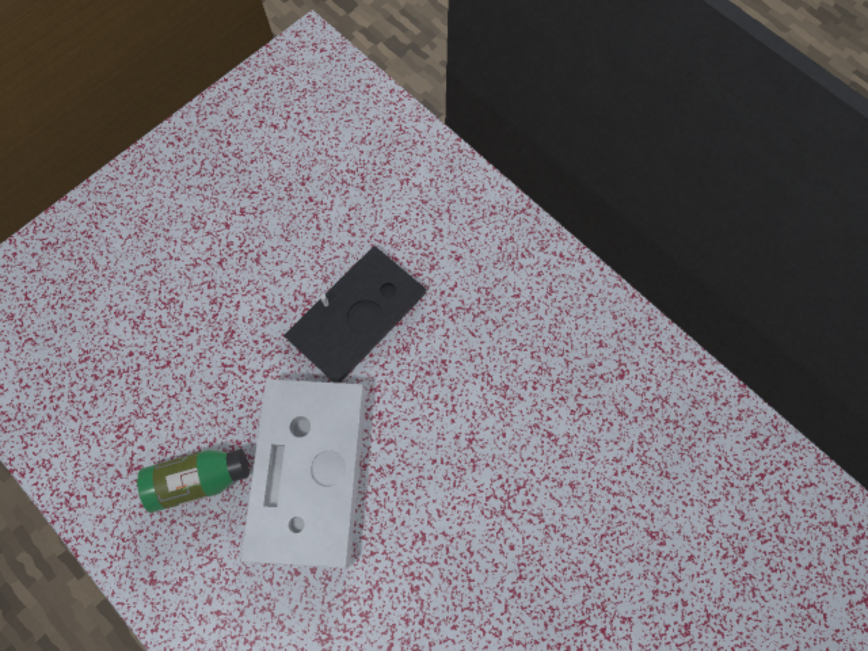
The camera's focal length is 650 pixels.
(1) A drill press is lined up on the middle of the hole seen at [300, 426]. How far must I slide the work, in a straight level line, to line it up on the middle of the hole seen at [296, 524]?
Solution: ~93 mm
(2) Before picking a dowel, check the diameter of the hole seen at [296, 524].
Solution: ~15 mm
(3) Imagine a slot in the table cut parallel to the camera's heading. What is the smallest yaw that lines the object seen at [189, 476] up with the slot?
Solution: ~74 degrees
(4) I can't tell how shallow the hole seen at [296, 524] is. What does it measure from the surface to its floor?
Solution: ~12 mm
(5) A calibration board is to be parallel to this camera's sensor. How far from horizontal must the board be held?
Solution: ~18 degrees
